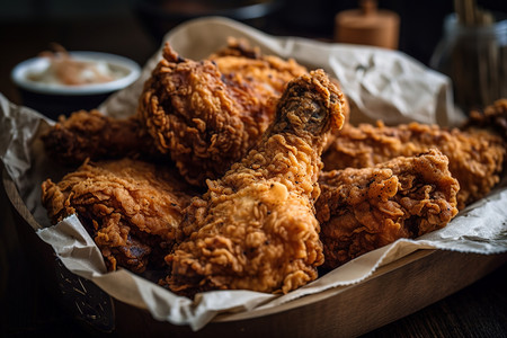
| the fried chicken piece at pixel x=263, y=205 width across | 0.061 m |
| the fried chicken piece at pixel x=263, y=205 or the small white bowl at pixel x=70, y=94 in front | the fried chicken piece |
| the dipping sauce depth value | 0.613 m |
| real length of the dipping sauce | 0.075 m |
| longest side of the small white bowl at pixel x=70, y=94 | 0.087 m |
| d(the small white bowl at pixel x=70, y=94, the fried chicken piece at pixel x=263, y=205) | 0.253 m |
